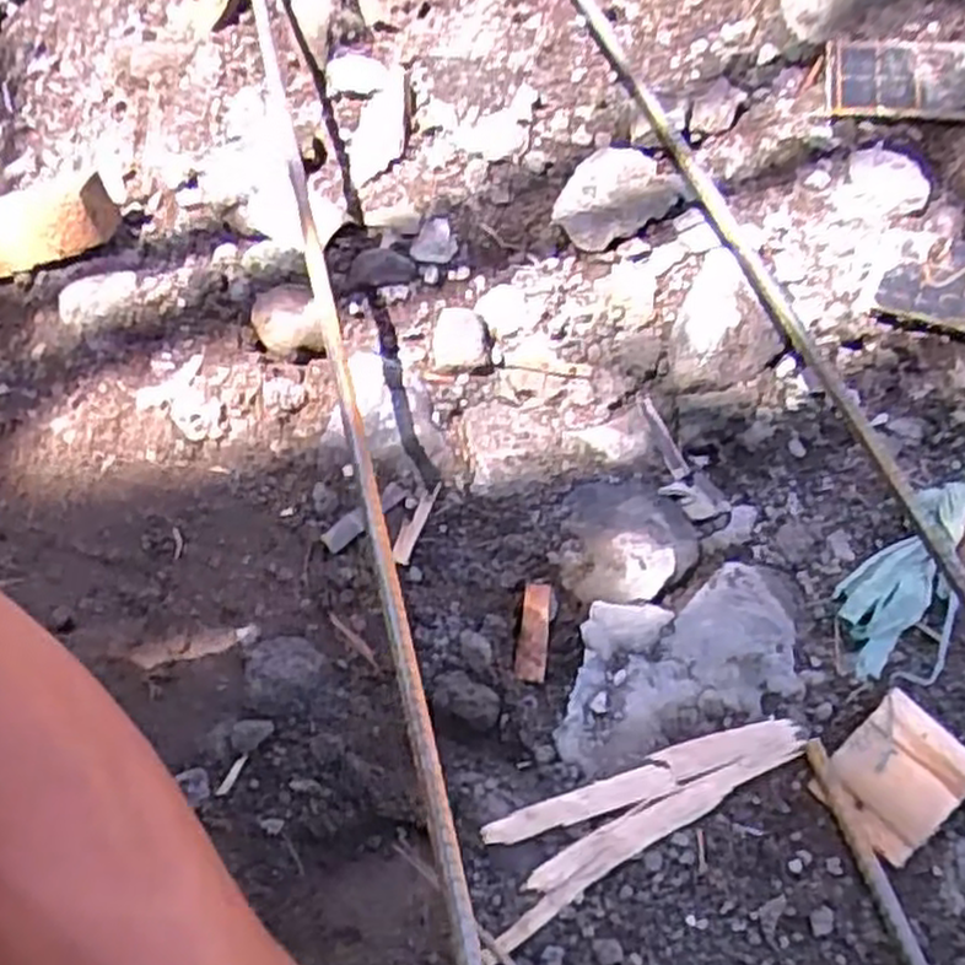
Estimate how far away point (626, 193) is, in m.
0.647
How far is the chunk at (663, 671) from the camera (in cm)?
51.5
